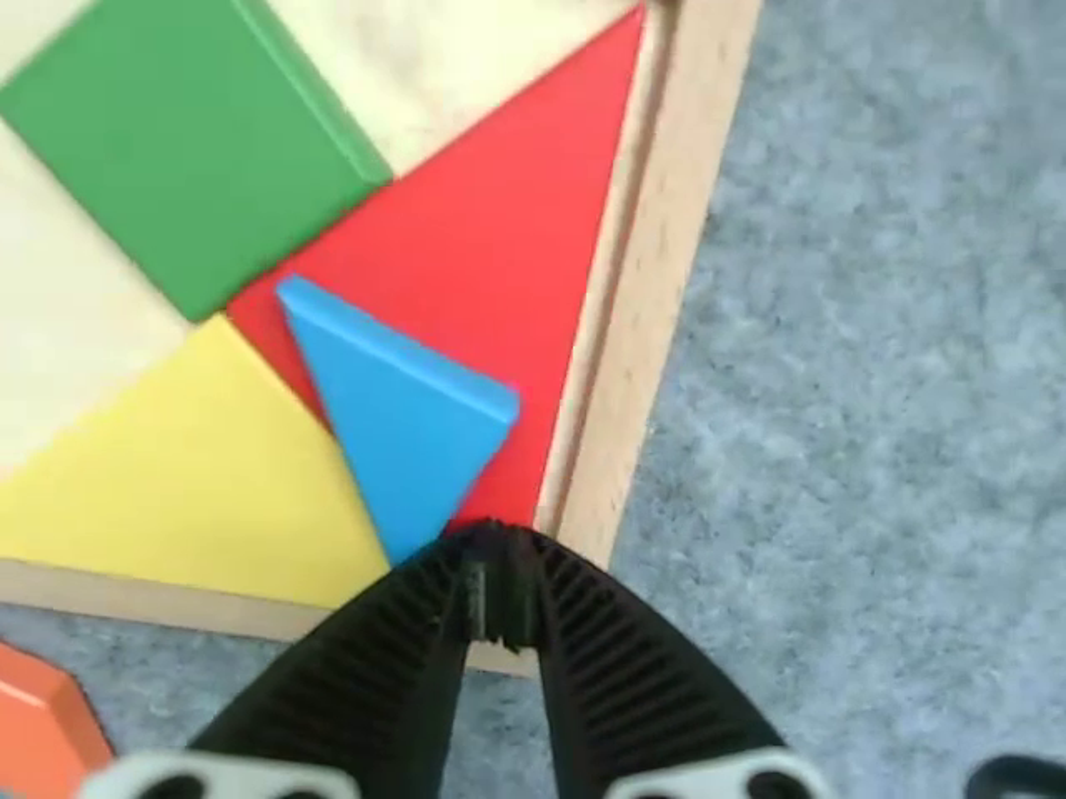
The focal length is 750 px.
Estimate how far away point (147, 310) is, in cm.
10.9
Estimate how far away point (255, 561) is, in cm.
12.1
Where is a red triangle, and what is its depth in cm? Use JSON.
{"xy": [502, 250], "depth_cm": 9.9}
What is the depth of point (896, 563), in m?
0.13
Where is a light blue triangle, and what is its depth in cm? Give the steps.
Pixel: (408, 425)
Edge pixels: (330, 426), (468, 368)
Apparent span = √((468 − 330)² + (426 − 368)²) = 150 px
Actual span ≈ 2.0 cm
Depth = focal length × actual span / apparent span = 750 × 2.0 / 150 = 10.0 cm
